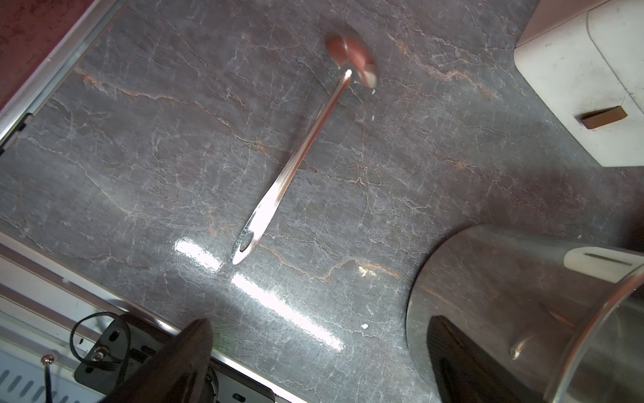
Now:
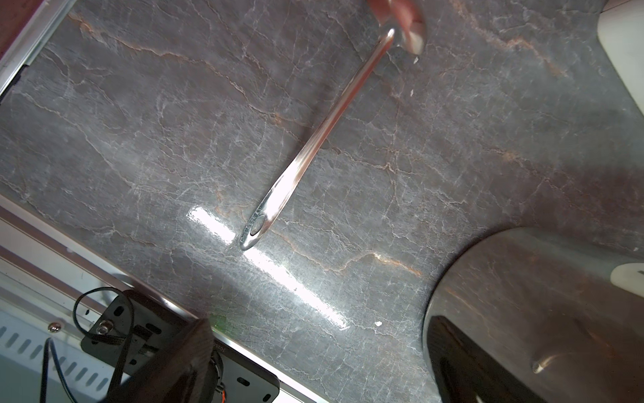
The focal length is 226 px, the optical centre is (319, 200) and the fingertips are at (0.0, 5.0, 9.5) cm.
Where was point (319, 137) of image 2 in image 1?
[297, 159]
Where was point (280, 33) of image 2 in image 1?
[258, 76]
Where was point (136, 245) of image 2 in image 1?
[131, 269]
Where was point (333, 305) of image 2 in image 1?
[321, 312]
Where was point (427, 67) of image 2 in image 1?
[383, 96]
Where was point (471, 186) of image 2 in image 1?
[432, 192]
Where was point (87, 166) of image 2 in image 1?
[85, 199]
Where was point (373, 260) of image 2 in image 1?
[354, 266]
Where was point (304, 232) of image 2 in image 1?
[289, 244]
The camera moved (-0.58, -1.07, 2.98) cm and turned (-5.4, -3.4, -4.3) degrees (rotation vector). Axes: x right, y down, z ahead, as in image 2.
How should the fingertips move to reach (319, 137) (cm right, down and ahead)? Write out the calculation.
In image 1: (297, 159)
Lens distortion: small
Corrected for the turn = (297, 159) rotated by (5.4, 3.4, 4.3) degrees = (314, 136)
Disparity in x = 314 - 319 = -5 px, too small to triangulate
Depth ≈ 22.5 cm
Right of the camera ≈ 0.0 cm
Down from the camera ≈ -5.9 cm
Offset = (right, down, depth) - fingertips = (0.0, -5.9, 22.5) - (0.0, 5.0, 9.5) = (0.0, -10.9, 13.0) cm
Between the fingers? no
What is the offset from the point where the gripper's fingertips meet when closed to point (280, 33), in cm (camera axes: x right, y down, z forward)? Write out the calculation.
In image 1: (258, 76)
Lens distortion: small, but non-square pixels can throw off triangulation
Depth ≈ 20.5 cm
Right of the camera ≈ -3.6 cm
Down from the camera ≈ -14.1 cm
Offset = (right, down, depth) - fingertips = (-3.6, -14.1, 20.5) - (0.0, 5.0, 9.5) = (-3.6, -19.1, 11.0) cm
Between the fingers? no
